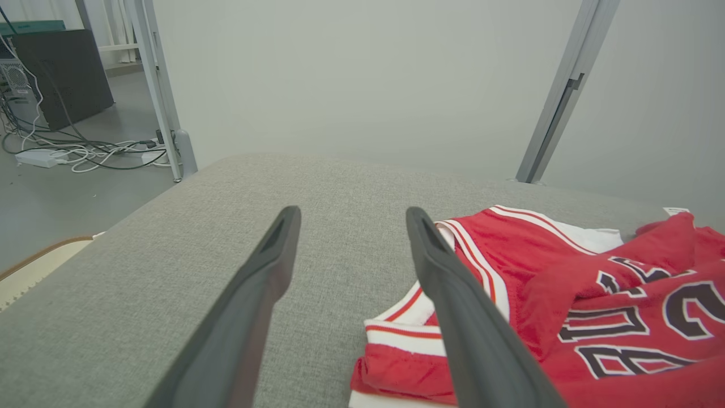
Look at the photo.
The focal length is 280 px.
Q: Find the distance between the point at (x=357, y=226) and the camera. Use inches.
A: 11.3
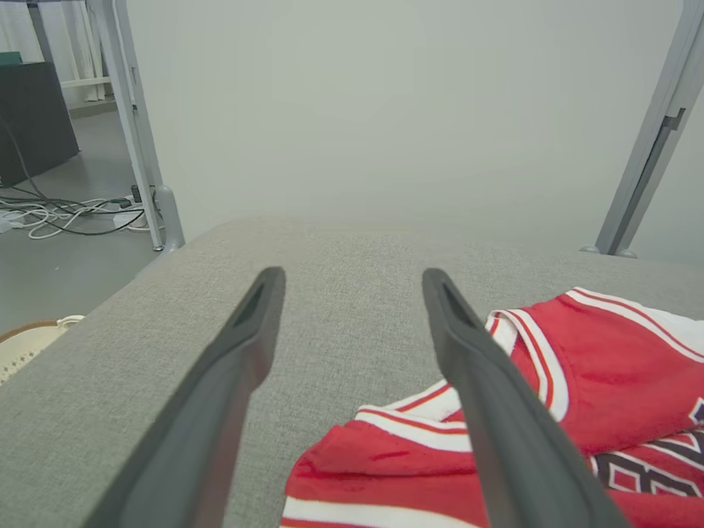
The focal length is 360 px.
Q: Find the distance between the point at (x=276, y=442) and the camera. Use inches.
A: 8.0
